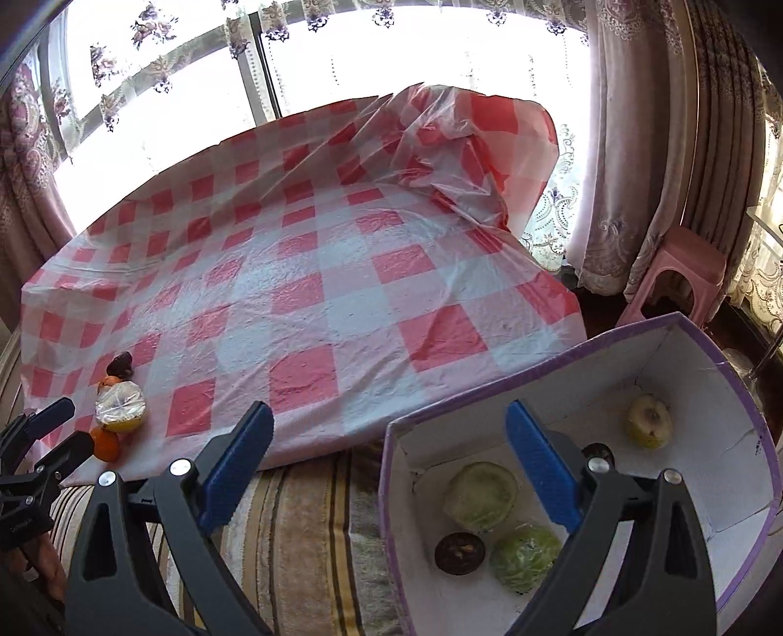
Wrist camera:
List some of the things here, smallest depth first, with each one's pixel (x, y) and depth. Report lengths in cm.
green cabbage: [521, 559], 15.8 cm
dark brown round vegetable: [458, 554], 17.9 cm
green cabbage: [482, 495], 20.3 cm
dark brown round vegetable: [598, 449], 21.6 cm
red checkered tablecloth: [351, 268], 32.0 cm

